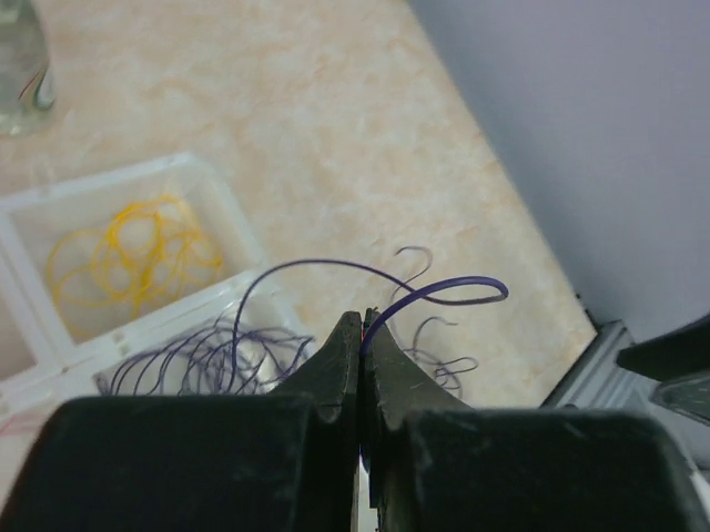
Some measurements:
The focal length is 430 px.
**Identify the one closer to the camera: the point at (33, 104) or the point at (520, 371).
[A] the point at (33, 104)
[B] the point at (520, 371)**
A

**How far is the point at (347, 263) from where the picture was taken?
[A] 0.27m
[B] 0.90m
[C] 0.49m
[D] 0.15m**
C

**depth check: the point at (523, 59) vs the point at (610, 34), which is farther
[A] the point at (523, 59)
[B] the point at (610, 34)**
A

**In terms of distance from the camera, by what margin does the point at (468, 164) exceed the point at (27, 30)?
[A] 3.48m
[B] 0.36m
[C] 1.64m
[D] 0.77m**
B

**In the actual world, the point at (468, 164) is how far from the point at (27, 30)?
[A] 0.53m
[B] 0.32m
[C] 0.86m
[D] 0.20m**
A

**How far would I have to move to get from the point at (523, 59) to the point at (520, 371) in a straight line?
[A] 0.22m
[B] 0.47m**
B

